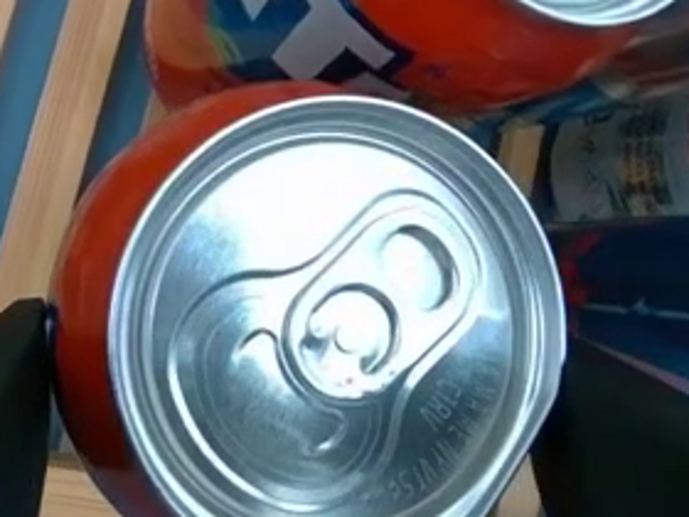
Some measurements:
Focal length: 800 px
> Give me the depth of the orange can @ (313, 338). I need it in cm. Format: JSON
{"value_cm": 9}
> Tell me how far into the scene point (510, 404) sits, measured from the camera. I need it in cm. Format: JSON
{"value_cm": 9}
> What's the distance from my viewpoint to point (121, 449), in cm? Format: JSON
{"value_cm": 8}
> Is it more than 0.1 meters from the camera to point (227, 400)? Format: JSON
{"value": false}
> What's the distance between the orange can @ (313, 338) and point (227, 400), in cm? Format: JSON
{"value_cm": 1}
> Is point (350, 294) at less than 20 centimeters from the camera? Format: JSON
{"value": true}
